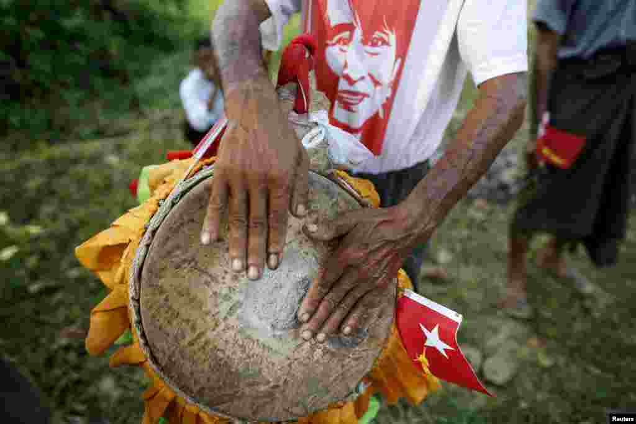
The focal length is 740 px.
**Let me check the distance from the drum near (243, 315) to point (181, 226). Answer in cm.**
~10 cm

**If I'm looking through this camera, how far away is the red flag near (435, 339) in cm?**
~71 cm

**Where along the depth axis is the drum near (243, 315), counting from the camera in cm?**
~71 cm

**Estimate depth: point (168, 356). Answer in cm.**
~70 cm

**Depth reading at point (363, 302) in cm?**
~72 cm

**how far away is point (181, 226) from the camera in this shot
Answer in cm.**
~69 cm

